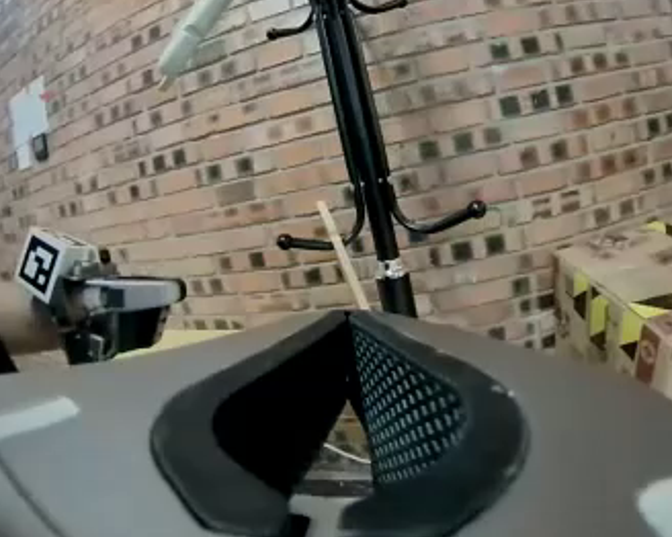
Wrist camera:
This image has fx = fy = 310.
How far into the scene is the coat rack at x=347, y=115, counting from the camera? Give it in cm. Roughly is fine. 36
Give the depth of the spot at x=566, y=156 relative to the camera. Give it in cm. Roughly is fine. 56
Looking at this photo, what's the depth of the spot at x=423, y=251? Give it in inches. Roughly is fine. 28
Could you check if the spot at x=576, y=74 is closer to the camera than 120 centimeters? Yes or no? Yes.
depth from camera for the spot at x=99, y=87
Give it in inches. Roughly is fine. 28
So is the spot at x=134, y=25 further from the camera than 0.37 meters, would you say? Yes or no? Yes.
